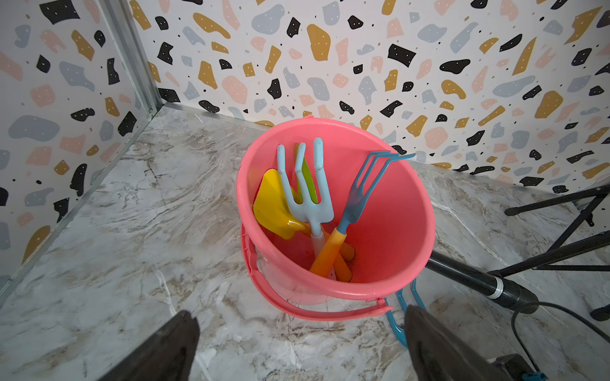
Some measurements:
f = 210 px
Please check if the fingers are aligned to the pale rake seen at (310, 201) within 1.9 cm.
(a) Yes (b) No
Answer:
(b)
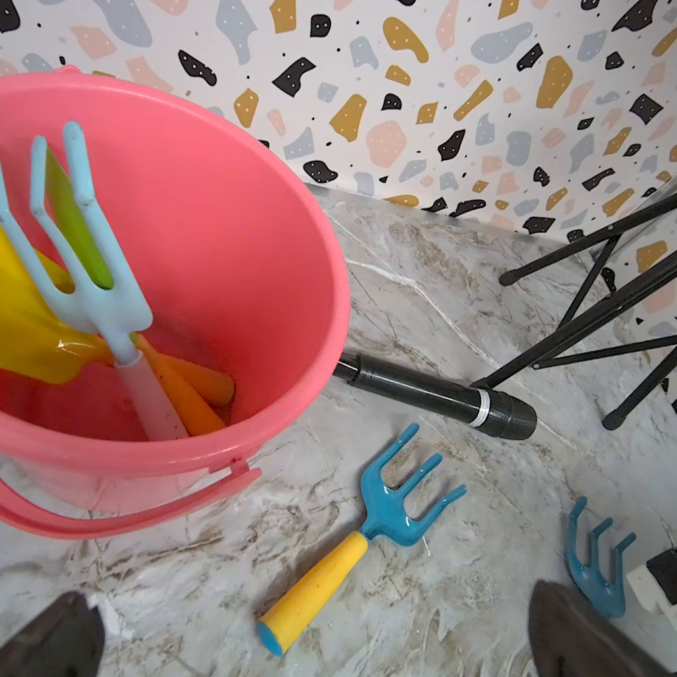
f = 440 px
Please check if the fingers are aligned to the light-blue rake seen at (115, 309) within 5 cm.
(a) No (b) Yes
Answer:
(a)
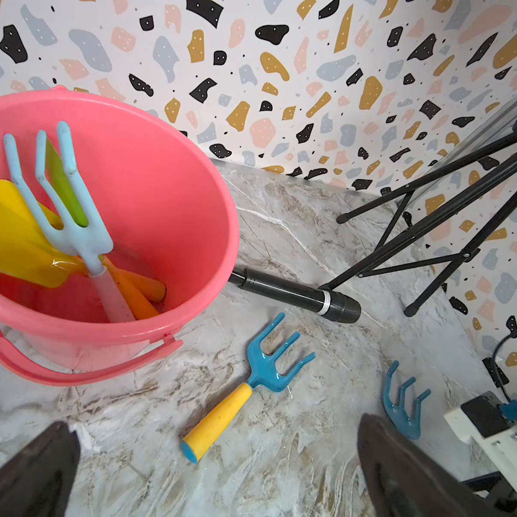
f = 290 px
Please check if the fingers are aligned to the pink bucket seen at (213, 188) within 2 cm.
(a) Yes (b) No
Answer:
(b)
